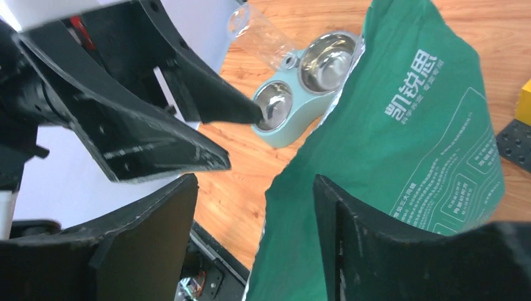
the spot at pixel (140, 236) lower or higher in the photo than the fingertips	Lower
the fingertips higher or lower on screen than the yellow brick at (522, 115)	Lower
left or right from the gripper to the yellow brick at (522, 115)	Right
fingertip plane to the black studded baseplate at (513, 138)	16 cm
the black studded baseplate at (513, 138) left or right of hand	Right
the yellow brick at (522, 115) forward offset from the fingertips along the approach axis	17 cm
